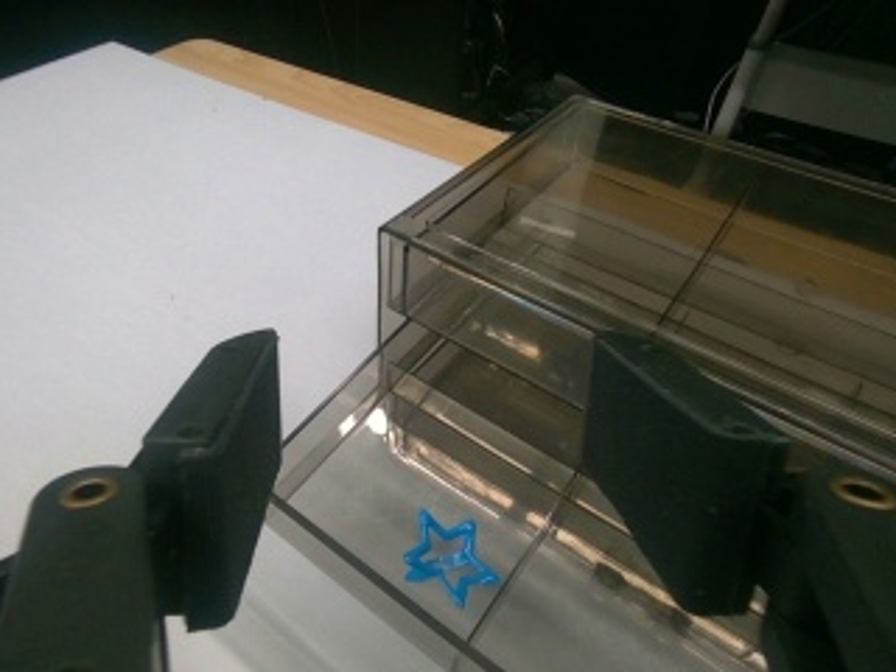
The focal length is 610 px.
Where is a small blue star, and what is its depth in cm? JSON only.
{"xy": [435, 567], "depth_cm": 21.3}
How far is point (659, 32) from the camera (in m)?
1.494
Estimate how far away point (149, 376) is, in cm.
28.2
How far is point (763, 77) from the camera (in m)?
1.290
